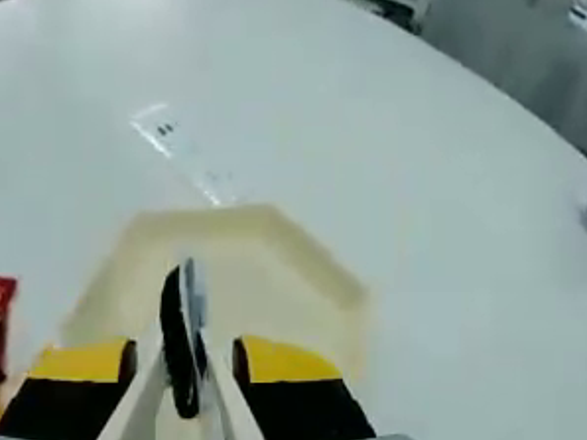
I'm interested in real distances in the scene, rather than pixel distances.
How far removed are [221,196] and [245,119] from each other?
12.6 cm

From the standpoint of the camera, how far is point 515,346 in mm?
362

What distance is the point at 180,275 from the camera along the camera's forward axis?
0.449 ft

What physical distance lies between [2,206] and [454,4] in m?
0.958

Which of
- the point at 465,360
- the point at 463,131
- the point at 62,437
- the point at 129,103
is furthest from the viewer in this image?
the point at 463,131

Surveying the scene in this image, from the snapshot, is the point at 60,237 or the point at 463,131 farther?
the point at 463,131

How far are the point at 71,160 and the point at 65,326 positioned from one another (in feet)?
0.616

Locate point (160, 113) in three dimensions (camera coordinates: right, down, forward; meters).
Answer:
(-0.147, -0.119, 0.439)

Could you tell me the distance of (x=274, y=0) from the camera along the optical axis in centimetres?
73.5

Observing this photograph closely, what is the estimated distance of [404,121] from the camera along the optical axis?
553 mm

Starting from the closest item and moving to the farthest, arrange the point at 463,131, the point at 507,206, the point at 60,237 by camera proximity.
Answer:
the point at 60,237 < the point at 507,206 < the point at 463,131

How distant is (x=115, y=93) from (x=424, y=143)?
1.310 feet

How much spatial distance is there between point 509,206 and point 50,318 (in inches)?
20.42

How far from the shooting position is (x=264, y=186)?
41.0 cm

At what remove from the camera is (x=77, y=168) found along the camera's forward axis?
35.9 centimetres

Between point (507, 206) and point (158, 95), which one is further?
point (507, 206)

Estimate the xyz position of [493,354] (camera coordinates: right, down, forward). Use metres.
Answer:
(0.195, 0.131, 0.351)

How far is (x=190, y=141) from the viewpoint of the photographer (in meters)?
0.424

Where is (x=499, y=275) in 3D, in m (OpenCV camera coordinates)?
(0.226, 0.067, 0.415)

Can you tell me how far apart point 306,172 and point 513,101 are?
527mm

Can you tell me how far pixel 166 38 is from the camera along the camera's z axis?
0.553 m

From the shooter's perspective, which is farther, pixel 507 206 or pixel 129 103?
pixel 507 206

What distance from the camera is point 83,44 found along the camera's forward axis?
1.627 feet
